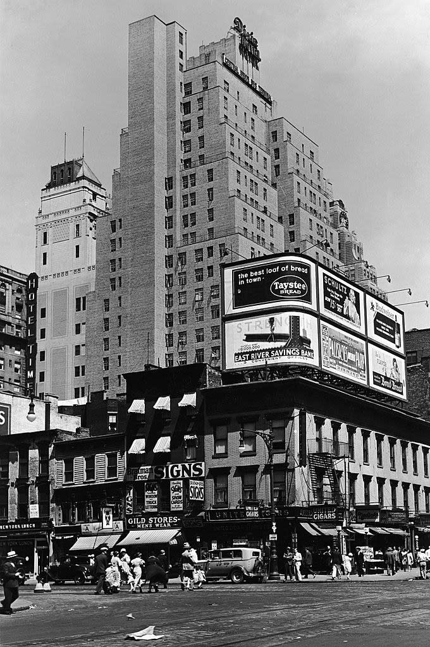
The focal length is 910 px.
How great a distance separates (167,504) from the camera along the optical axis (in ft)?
208

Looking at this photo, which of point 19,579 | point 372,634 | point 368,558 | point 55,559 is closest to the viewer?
point 372,634

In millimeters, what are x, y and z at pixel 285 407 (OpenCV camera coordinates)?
(4714, 5645, 61000)

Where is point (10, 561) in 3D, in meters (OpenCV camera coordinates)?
(-6.02, 7.01, 26.84)

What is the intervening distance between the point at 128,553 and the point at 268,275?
71.5 feet

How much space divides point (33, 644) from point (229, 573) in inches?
1032

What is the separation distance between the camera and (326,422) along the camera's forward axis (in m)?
63.8

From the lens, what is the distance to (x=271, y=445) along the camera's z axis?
5334cm

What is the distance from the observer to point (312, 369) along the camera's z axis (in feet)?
208

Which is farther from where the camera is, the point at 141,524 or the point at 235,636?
the point at 141,524

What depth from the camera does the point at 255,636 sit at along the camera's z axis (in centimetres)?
1841

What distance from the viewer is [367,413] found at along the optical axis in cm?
7025

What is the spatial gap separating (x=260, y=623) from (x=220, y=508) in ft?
133

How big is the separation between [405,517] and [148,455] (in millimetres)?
19292

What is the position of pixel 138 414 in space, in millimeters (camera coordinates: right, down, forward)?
(-5565, 6627, 66625)

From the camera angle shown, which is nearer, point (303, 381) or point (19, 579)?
point (19, 579)

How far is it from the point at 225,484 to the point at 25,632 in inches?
1638

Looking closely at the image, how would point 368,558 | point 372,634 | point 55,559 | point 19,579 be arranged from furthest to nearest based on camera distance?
point 55,559 > point 368,558 > point 19,579 > point 372,634

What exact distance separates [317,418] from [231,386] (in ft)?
20.6

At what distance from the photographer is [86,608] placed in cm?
2867

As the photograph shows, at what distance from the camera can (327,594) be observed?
105ft

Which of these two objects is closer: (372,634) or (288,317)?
(372,634)

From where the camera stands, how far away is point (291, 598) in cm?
3036
